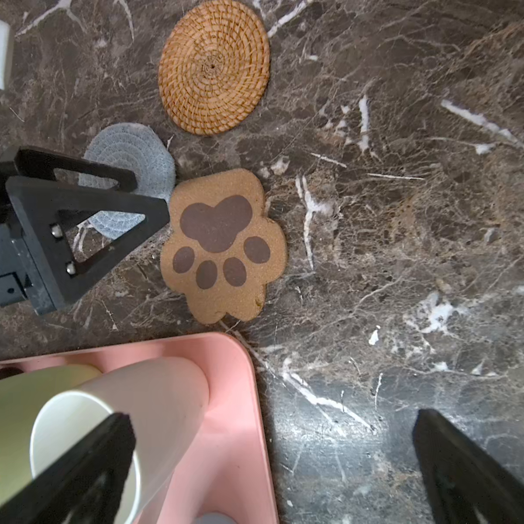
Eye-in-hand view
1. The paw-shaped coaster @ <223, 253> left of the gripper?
yes
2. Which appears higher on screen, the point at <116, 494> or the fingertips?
the fingertips
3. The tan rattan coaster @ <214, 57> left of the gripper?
yes
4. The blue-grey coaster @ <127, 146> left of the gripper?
yes
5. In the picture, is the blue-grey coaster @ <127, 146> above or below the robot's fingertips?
above
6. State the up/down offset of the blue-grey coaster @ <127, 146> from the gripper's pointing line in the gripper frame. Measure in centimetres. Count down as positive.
-5.4
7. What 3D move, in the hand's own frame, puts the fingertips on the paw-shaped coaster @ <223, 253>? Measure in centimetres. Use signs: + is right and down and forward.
(-4.4, 2.0, 16.5)
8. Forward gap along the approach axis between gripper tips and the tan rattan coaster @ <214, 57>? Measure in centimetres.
23.7
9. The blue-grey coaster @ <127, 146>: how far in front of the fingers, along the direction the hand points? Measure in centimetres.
23.0
